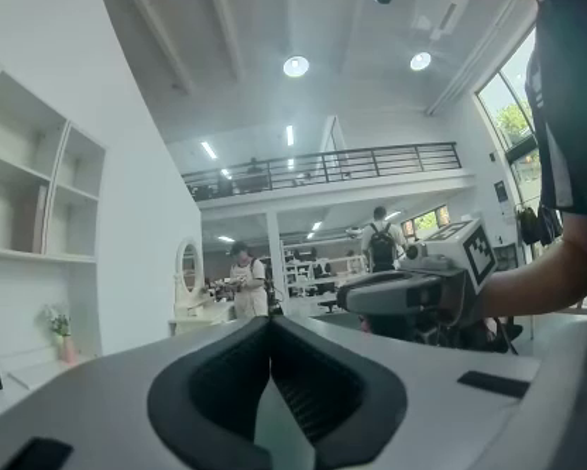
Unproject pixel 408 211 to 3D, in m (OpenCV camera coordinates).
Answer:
(3.103, -0.594, 5.472)

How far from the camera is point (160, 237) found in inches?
74.54

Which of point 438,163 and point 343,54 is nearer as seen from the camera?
point 343,54

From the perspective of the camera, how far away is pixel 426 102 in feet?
16.044

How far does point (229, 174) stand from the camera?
16.943ft

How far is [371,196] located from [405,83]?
10.908 feet

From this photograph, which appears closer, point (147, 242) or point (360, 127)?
point (147, 242)

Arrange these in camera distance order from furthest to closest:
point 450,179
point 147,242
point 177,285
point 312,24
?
1. point 450,179
2. point 312,24
3. point 177,285
4. point 147,242

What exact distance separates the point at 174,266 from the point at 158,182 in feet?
3.117

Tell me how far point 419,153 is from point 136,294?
6.160m

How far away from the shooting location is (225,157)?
205.27 inches

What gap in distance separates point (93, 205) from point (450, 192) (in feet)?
21.594

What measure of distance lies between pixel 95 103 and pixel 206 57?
414.8cm

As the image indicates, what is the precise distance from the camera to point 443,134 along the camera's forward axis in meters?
4.898

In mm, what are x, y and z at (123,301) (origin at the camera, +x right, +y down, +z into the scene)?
(-1183, 508, 1209)

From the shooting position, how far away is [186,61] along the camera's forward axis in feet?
11.761

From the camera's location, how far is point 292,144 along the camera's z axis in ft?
17.201

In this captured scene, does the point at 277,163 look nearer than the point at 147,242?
No

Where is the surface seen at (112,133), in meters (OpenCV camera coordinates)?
(-1.389, -0.772, 1.173)

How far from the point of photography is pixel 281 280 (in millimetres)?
4590

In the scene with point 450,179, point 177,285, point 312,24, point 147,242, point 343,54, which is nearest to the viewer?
point 147,242

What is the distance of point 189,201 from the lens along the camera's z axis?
2.914 meters

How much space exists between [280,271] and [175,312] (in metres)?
2.818
